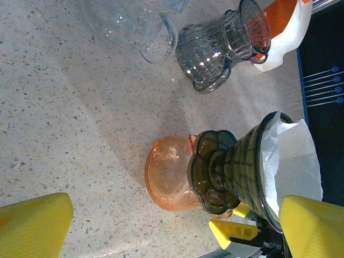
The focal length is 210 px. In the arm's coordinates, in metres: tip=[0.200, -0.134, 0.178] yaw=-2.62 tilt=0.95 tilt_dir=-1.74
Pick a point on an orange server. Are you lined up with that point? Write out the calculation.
Orange server: pixel (169, 173)
Going straight down, the gripper lands at: (69, 186)
Offset right in the picture ≈ 0.134 m
Offset up in the picture ≈ 0.013 m
Picture right, in the arm's axes = (cos(yaw), sin(yaw)) = (cos(-2.62), sin(-2.62)) = (-0.867, -0.498)
Picture up, in the arm's axes = (-sin(yaw), cos(yaw)) = (0.498, -0.867)
Move = offset right * picture right + offset up * picture up = 0.134 * (-0.867, -0.498) + 0.013 * (0.498, -0.867) = (-0.110, -0.078) m
New position = tip + move = (0.200, -0.134) + (-0.110, -0.078) = (0.090, -0.212) m
Length of the move = sqrt((-0.110)^2 + (-0.078)^2) = 0.135 m
Lined up (within 0.02 m)? 0.135 >= 0.02, so no
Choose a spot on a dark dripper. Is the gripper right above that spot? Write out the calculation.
Dark dripper: pixel (236, 169)
Going straight down, the gripper lands at: (69, 186)
Offset right in the picture ≈ 0.100 m
Offset up in the picture ≈ 0.017 m
Picture right, in the arm's axes = (cos(yaw), sin(yaw)) = (cos(-2.62), sin(-2.62)) = (-0.867, -0.498)
Picture up, in the arm's axes = (-sin(yaw), cos(yaw)) = (0.498, -0.867)
Move = offset right * picture right + offset up * picture up = 0.100 * (-0.867, -0.498) + 0.017 * (0.498, -0.867) = (-0.078, -0.065) m
New position = tip + move = (0.200, -0.134) + (-0.078, -0.065) = (0.122, -0.199) m
Length of the move = sqrt((-0.078)^2 + (-0.065)^2) = 0.102 m
Lined up (within 0.02 m)? 0.102 >= 0.02, so no
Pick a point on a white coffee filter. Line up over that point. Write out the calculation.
White coffee filter: pixel (295, 156)
Going straight down, the gripper lands at: (69, 186)
Offset right in the picture ≈ 0.143 m
Offset up in the picture ≈ 0.028 m
Picture right, in the arm's axes = (cos(yaw), sin(yaw)) = (cos(-2.62), sin(-2.62)) = (-0.867, -0.498)
Picture up, in the arm's axes = (-sin(yaw), cos(yaw)) = (0.498, -0.867)
Move = offset right * picture right + offset up * picture up = 0.143 * (-0.867, -0.498) + 0.028 * (0.498, -0.867) = (-0.110, -0.095) m
New position = tip + move = (0.200, -0.134) + (-0.110, -0.095) = (0.090, -0.229) m
Length of the move = sqrt((-0.110)^2 + (-0.095)^2) = 0.145 m
Lined up before the move (within 0.02 m)? 0.145 >= 0.02, so no
